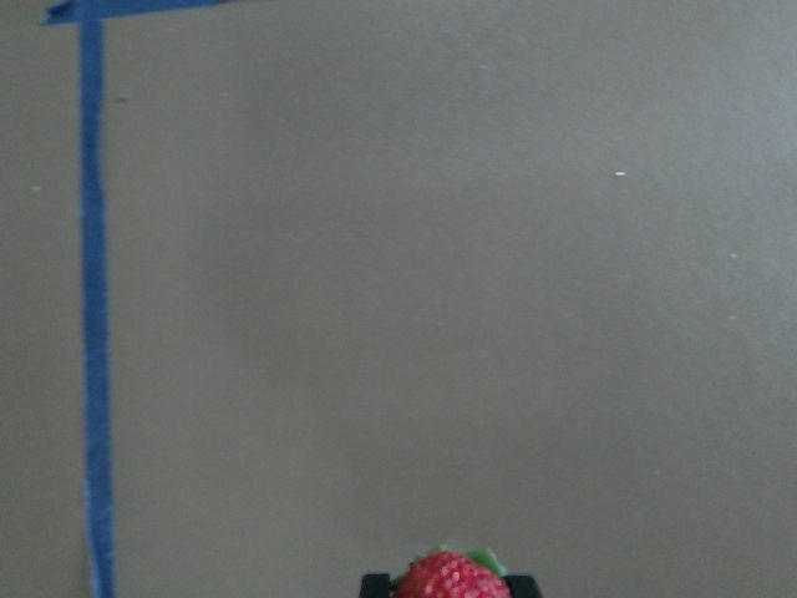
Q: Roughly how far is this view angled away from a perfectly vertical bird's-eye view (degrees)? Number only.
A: 7
